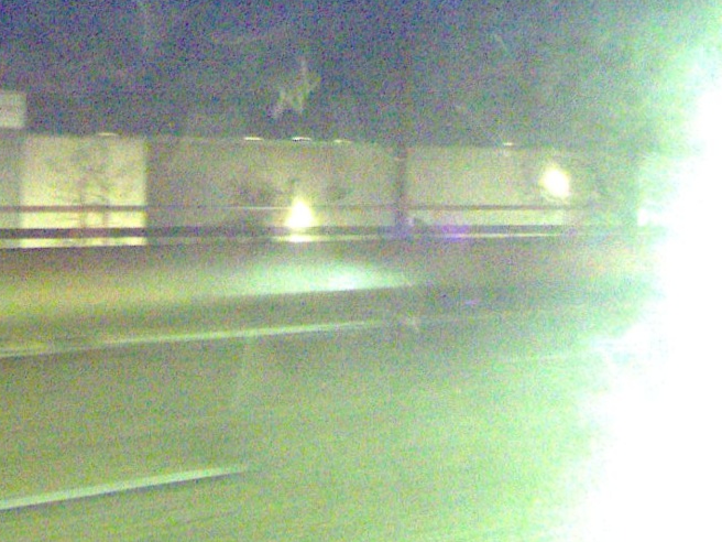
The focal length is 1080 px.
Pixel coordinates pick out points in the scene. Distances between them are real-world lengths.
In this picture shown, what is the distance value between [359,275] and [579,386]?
10.8ft

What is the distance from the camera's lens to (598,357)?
941 centimetres

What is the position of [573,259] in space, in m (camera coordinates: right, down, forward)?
(2.38, -0.15, 13.57)

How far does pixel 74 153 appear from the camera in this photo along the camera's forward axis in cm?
4911

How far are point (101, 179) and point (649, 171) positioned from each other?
23551 millimetres

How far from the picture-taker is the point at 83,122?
153ft

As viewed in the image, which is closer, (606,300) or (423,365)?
(423,365)

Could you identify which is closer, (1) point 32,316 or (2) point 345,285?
(1) point 32,316

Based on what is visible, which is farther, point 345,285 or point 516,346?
point 345,285

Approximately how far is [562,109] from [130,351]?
42438mm

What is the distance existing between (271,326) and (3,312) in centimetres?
270

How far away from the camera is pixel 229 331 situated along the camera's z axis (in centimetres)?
977

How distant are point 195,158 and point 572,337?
147ft

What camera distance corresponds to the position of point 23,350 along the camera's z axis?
8266 millimetres

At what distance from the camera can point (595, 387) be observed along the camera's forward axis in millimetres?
8279

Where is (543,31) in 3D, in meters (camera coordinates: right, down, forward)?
(7.86, -10.31, 50.76)

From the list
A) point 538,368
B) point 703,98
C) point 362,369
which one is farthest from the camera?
point 703,98

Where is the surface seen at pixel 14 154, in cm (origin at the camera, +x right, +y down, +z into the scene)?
(-1637, -520, 4963)

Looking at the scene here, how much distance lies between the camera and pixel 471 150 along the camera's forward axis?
8274 centimetres

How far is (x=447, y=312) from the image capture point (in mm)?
11824

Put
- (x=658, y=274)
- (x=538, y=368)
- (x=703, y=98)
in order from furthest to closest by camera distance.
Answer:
(x=703, y=98), (x=658, y=274), (x=538, y=368)

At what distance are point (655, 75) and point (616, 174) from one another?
5.07 meters

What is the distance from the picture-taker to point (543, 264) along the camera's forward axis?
42.9 ft
